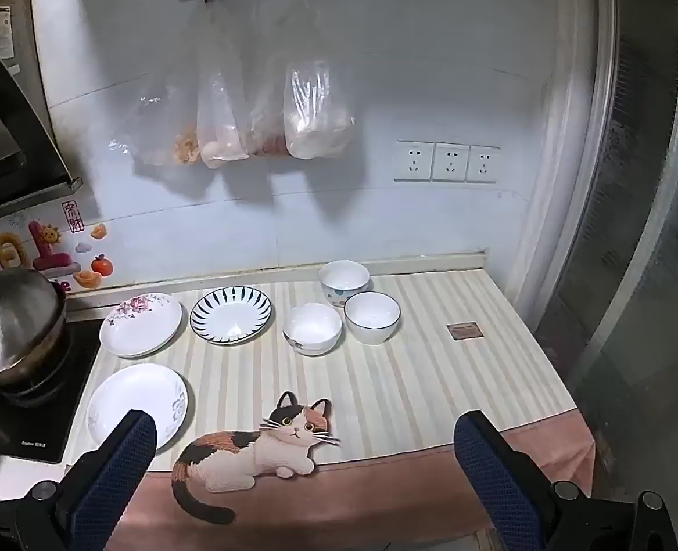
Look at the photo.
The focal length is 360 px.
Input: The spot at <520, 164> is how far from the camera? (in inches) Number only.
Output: 31.0
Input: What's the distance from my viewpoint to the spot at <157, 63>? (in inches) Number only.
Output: 20.4
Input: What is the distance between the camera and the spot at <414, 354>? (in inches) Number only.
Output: 27.4
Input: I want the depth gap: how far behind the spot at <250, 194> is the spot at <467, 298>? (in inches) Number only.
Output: 4.4
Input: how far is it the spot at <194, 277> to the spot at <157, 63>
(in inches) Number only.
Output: 20.1
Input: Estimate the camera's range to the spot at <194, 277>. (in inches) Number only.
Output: 32.6
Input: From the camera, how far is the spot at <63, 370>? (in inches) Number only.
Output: 22.7
